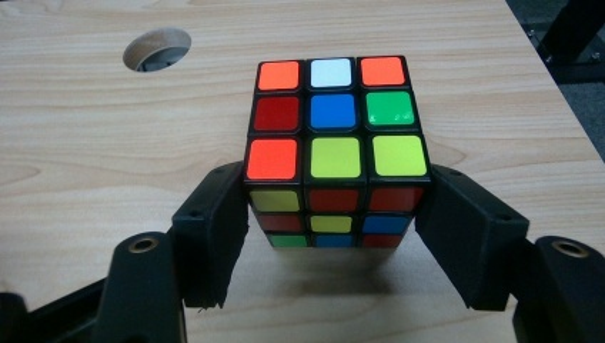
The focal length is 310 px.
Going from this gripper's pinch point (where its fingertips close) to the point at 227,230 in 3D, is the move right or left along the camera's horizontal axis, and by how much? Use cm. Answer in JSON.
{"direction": "left", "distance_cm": 2.7}

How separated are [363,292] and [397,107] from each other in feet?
0.24

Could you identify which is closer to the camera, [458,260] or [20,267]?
[458,260]

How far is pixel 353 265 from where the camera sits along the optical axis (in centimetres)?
13.0

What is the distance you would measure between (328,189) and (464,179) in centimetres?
3.7

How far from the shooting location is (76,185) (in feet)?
0.54

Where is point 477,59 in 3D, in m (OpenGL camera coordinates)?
(0.107, 0.068, -0.189)

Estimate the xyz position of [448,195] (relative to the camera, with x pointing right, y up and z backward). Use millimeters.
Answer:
(38, -6, -79)

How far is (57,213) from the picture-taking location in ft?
0.51

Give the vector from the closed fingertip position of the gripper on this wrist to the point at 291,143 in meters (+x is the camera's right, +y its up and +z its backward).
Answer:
(-0.012, 0.014, 0.023)

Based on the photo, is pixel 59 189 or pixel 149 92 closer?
pixel 59 189

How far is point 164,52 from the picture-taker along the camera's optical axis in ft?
0.76

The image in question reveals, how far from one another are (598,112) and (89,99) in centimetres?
127.1

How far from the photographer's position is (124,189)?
161 mm

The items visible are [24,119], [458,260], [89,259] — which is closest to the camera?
[458,260]

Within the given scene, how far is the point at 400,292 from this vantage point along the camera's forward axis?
12.3cm

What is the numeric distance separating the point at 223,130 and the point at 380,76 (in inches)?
4.09

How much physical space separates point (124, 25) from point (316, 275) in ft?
0.80

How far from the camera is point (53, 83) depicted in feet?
0.70

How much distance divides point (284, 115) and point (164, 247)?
0.165 feet

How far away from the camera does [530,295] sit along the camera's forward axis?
61 millimetres

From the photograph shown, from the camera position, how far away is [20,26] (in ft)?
0.84

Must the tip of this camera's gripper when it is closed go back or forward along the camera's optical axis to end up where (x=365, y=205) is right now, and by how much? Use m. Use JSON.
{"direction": "back", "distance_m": 0.023}

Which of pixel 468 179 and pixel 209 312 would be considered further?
pixel 209 312

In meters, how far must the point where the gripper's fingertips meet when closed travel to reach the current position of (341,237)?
0.02

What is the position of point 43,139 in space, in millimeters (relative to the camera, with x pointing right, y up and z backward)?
(-156, 19, -185)

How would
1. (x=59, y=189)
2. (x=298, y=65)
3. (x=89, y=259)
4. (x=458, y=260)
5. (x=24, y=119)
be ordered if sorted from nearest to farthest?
(x=458, y=260) → (x=298, y=65) → (x=89, y=259) → (x=59, y=189) → (x=24, y=119)
